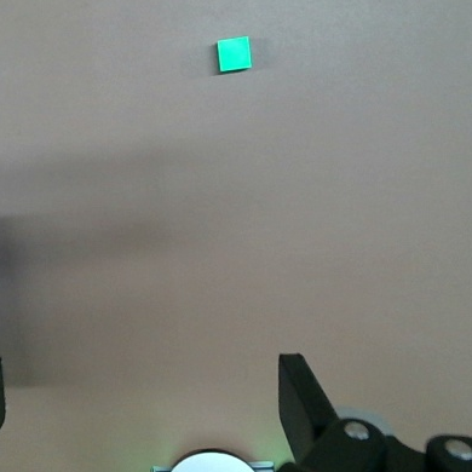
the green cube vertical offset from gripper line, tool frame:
18 cm up
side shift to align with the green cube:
8 cm right
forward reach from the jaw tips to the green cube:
40 cm
